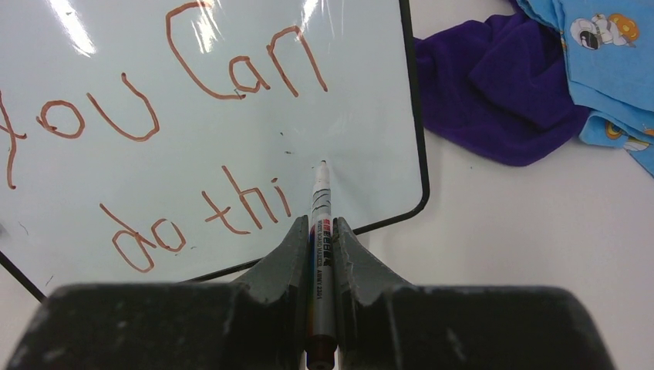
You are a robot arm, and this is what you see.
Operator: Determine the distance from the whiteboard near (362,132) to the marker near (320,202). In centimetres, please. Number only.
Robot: 6.0
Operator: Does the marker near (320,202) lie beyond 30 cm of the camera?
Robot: no
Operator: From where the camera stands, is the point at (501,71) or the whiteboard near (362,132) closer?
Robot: whiteboard near (362,132)
